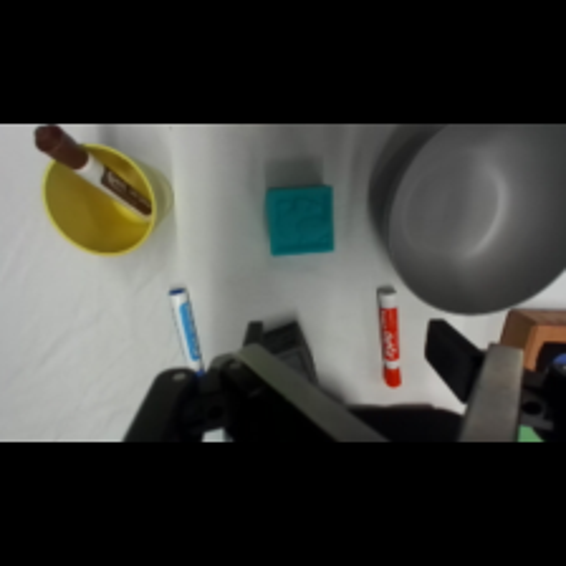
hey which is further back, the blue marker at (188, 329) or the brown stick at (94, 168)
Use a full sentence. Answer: Of the blue marker at (188, 329) and the brown stick at (94, 168), the one with the larger depth is the blue marker.
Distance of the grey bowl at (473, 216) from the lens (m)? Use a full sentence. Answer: From the lens, the grey bowl at (473, 216) is about 0.312 m away.
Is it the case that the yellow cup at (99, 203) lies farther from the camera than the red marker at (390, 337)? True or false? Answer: false
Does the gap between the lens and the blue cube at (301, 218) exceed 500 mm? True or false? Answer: false
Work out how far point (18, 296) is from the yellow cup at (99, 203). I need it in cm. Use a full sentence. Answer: The distance separating point (18, 296) and the yellow cup at (99, 203) is roughly 15.0 cm.
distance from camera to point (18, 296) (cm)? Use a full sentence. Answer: The camera is separated from point (18, 296) by 32.2 cm.
